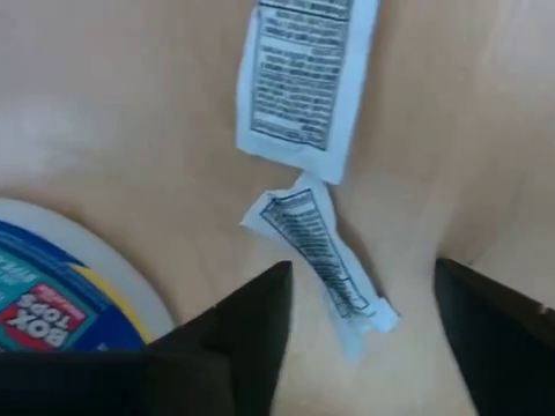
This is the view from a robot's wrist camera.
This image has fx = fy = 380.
<question>In this photo, is the flat packet at (x=301, y=80) on the right or the left side of the gripper?</question>
<answer>left</answer>
<question>Please indicate whether the gripper jaws are to the right or left of the crumpled printed packet at (x=319, y=260) in the image.</question>
<answer>right</answer>
<question>Take the flat packet at (x=301, y=80) as the reference point: in the frame, is the crumpled printed packet at (x=319, y=260) up or down from it?</question>
<answer>down</answer>
